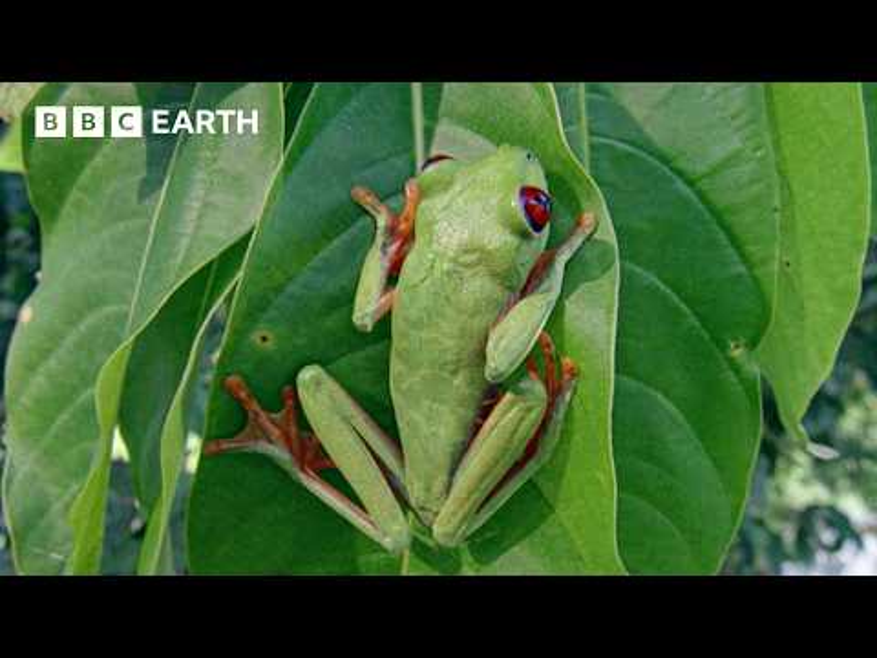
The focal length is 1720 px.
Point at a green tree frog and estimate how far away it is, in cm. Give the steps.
Location: (439, 355)
Edges: (362, 530), (527, 150)
Size in the image = sqrt((527 - 362)**2 + (530 - 150)**2) = 414 px
Real size ~ 6.4 cm
Depth = focal length * real size / size in the image = 1720 * 6.4 / 414 = 26.6 cm
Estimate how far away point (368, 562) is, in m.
0.26
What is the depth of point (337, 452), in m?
0.27
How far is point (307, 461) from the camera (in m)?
0.27
